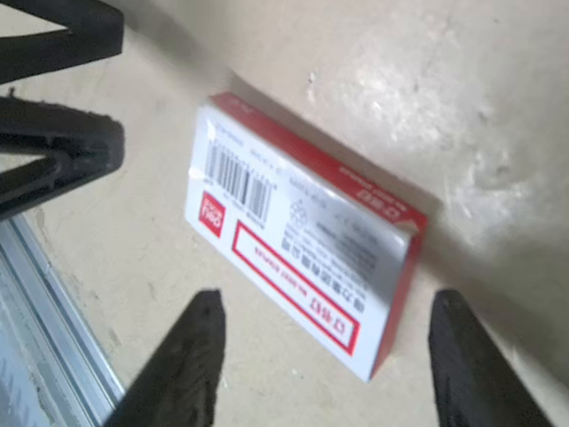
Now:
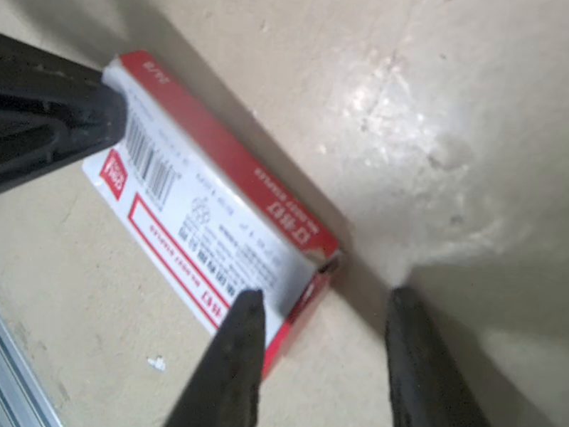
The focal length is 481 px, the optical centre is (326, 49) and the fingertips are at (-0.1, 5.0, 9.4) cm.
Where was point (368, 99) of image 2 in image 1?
[422, 60]
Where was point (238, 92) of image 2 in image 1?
[297, 57]
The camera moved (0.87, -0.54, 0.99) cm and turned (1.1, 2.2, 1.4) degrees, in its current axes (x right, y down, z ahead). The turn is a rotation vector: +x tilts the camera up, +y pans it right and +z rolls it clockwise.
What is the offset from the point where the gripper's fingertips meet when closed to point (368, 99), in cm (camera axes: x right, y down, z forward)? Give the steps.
In image 1: (422, 60)
Lens distortion: small
Without the rotation = (422, 60) rotated by (-1.1, -2.2, -1.4) degrees = (403, 67)
Parallax in x = 403 - 368 = 35 px
Pixels from centre = 403 - 326 = 77 px
Depth = (focal length * move right - pixels from centre * move ahead) / parallax = (481 * 0.87 - 77 * 0.99) / 35 = (418.47 - 76.23) / 35 = 342.24 / 35 = 9.8 cm
Right of the camera = (x - centre x) * depth / focal length = (368 - 326) * 9.8 / 481 = 0.9 cm
Down from the camera = (y - centre y) * depth / focal length = (99 - 49) * 9.8 / 481 = 1.0 cm
Offset = (right, down, depth) - fingertips = (0.9, 1.0, 9.8) - (-0.1, 5.0, 9.4) = (1.0, -4.0, 0.4) cm
Is that point where the fingertips would close? no
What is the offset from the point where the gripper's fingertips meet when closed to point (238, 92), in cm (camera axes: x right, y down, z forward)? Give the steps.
In image 1: (297, 57)
Lens distortion: small
Without the rotation = (297, 57) rotated by (-1.1, -2.2, -1.4) degrees = (279, 67)
Parallax in x = 279 - 238 = 41 px
Pixels from centre = 279 - 326 = -47 px
Depth = (focal length * move right - pixels from centre * move ahead) / parallax = (481 * 0.87 - (-47) * 0.99) / 41 = (418.47 - (-46.53)) / 41 = 465 / 41 = 11.3 cm
Right of the camera = (x - centre x) * depth / focal length = (238 - 326) * 11.3 / 481 = -2.1 cm
Down from the camera = (y - centre y) * depth / focal length = (92 - 49) * 11.3 / 481 = 1.0 cm
Offset = (right, down, depth) - fingertips = (-2.1, 1.0, 11.3) - (-0.1, 5.0, 9.4) = (-2.0, -4.0, 1.9) cm
Is that point where the fingertips would close? no
